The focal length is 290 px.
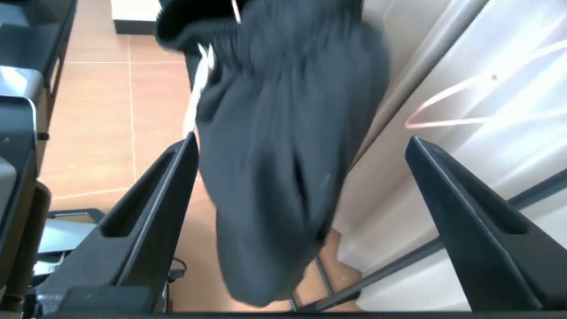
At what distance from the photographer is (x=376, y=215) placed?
3.463ft

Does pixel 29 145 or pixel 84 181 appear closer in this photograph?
pixel 29 145

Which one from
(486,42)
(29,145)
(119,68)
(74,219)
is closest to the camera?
(29,145)

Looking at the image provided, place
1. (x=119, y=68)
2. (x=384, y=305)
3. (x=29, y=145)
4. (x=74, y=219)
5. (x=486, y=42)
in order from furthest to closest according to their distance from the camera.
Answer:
1. (x=119, y=68)
2. (x=384, y=305)
3. (x=74, y=219)
4. (x=486, y=42)
5. (x=29, y=145)

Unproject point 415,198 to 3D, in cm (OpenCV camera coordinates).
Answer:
(41.0, 11.4, 88.3)

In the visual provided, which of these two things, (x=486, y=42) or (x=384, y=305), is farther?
(x=384, y=305)

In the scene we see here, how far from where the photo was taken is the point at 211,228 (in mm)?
1138

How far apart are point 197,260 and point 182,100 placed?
31.60 inches

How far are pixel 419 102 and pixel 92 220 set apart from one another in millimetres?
985

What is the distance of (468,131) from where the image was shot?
26.34 inches

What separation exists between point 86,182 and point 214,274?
24.19 inches

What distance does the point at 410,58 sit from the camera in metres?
0.706

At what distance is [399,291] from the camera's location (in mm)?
994

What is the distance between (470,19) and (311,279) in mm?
965

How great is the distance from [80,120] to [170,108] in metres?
0.381

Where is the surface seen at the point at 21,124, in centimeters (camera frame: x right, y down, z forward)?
(-30.8, -4.5, 33.3)

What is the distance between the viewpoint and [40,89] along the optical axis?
13.82 inches

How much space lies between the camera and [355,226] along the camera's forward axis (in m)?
1.153

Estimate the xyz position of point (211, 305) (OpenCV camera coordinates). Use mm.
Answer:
(-247, 496, 988)

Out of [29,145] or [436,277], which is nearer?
[29,145]

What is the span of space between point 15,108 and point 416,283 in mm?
1066

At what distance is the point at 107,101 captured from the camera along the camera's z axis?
1.327m

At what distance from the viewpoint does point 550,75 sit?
500mm
